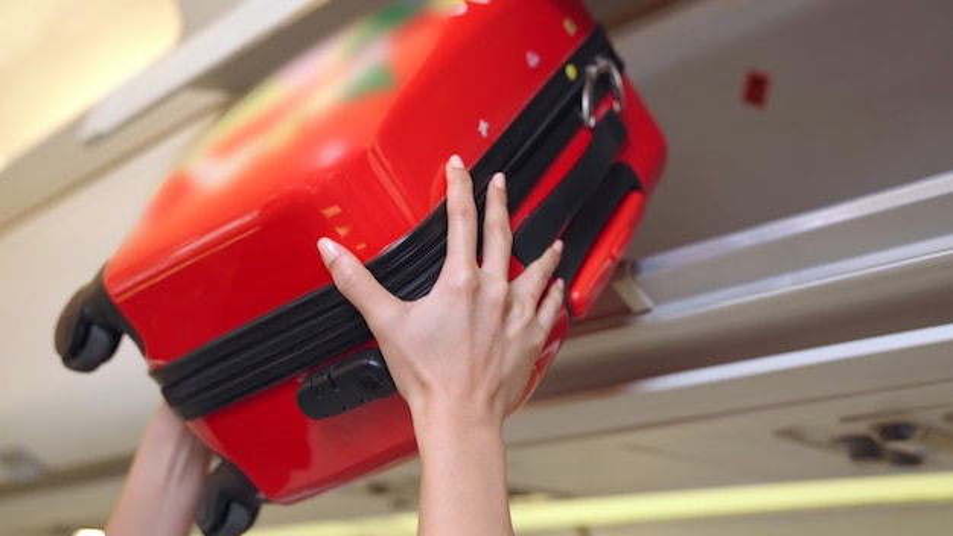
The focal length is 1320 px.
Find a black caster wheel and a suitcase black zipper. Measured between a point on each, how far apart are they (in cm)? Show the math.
Black caster wheel: at (87, 329), depth ≈ 91.0 cm
Suitcase black zipper: at (395, 271), depth ≈ 79.9 cm
Offset across the image ≈ 22.3 cm
Depth offset = 91.0 - 79.9 = 11.1 cm
Total distance = √(offset across the image² + depth offset²) = √(22.3² + 11.1²) = 24.9 cm
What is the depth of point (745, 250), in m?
0.910
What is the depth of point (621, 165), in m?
0.946
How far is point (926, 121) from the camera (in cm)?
114.9
